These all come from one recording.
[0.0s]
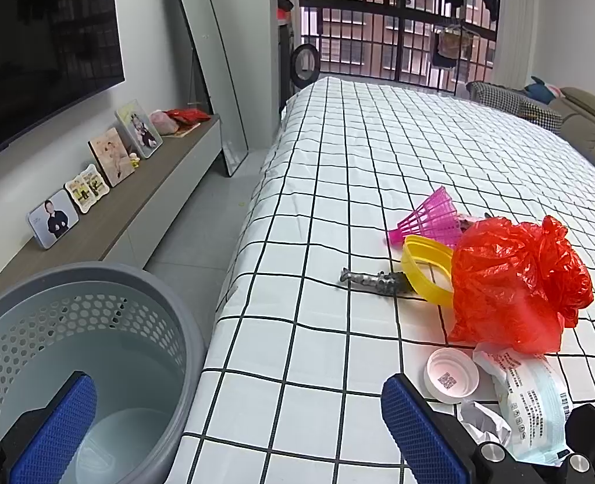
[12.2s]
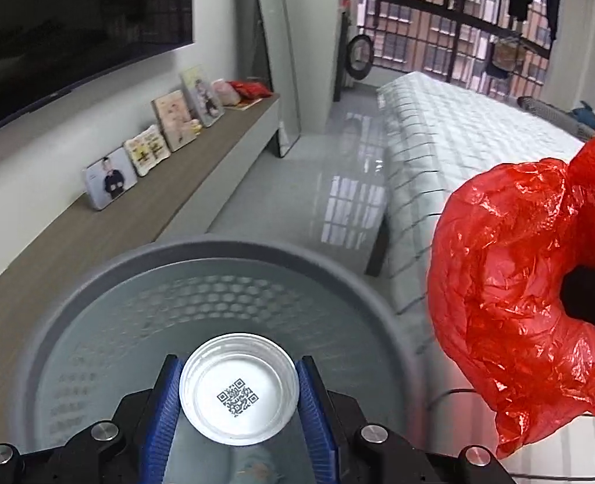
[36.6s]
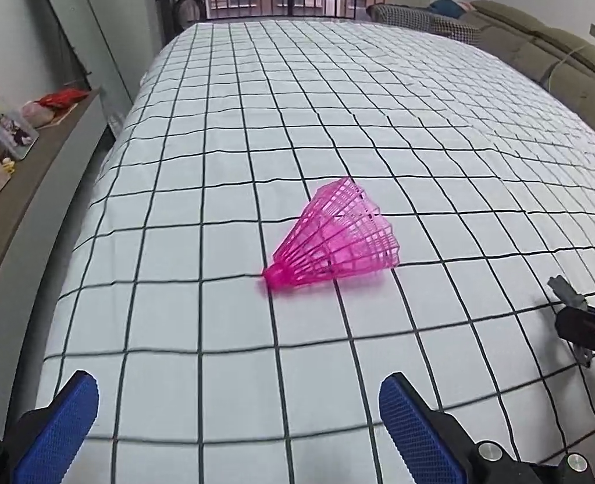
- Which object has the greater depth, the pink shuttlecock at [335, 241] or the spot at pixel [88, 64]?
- the spot at pixel [88, 64]
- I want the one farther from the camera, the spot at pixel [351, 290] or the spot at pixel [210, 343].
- the spot at pixel [351, 290]
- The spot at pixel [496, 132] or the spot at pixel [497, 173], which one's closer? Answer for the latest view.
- the spot at pixel [497, 173]
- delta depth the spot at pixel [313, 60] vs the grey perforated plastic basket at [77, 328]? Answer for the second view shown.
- 182.6cm
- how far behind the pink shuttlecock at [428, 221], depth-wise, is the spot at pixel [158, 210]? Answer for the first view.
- 86.6cm
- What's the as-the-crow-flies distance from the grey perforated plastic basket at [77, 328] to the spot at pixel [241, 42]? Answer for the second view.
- 197.7cm
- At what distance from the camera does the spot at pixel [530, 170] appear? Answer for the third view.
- 32.6cm
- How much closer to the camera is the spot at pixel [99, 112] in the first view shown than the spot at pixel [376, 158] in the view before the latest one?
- 103.1cm
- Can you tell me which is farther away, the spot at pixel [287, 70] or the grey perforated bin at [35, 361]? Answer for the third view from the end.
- the spot at pixel [287, 70]
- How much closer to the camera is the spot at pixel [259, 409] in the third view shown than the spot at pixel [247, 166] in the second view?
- 127.7cm
